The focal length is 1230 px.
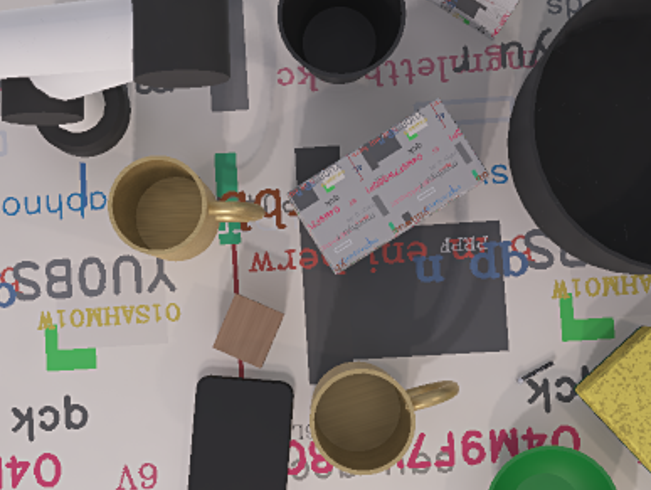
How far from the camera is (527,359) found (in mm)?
926

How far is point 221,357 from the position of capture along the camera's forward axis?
36.40 inches

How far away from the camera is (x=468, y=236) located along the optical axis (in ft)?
3.052

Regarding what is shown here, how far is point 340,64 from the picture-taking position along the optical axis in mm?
933

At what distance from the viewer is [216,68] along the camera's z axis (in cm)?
65.1

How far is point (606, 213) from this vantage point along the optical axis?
0.928 m

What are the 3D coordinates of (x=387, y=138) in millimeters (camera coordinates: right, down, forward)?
(43, -74, 860)

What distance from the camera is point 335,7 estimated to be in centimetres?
93.5

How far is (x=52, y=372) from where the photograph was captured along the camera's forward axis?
36.35 inches

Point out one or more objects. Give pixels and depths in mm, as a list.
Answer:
- block (248, 330): 892 mm

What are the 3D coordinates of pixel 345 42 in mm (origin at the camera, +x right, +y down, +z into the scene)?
(15, -153, 933)
